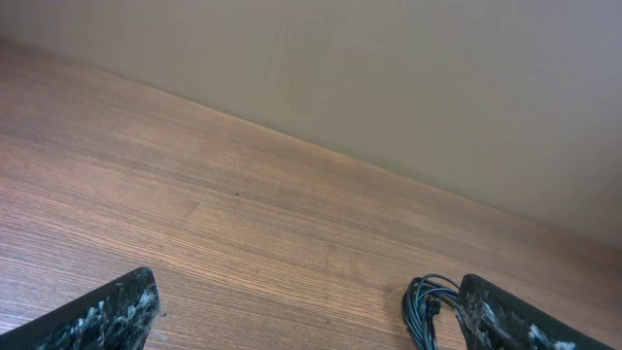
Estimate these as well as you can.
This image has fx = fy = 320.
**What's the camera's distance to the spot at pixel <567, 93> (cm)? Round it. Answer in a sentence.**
The depth of the spot at pixel <567, 93> is 58 centimeters.

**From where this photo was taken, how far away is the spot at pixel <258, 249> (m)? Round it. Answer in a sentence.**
The spot at pixel <258, 249> has a depth from the camera of 0.34 meters.

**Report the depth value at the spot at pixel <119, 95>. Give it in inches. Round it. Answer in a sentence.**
The distance from the camera to the spot at pixel <119, 95> is 20 inches.

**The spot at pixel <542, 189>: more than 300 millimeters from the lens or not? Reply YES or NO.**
YES.

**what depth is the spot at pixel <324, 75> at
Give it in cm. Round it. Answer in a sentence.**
The spot at pixel <324, 75> has a depth from the camera of 58 centimeters.

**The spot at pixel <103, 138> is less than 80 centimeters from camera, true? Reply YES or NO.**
YES.

